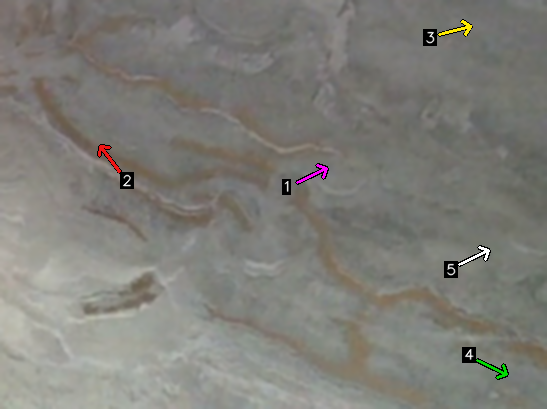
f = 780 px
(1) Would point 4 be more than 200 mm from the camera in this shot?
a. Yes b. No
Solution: b
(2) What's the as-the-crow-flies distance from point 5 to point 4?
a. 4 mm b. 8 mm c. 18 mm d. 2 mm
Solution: c
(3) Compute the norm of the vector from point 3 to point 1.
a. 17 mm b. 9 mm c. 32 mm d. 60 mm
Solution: c
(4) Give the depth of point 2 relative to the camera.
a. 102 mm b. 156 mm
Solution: b
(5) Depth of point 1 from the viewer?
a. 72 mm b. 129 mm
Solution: b
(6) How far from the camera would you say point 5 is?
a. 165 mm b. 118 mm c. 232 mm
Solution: b
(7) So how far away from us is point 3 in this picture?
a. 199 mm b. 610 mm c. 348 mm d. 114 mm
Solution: d
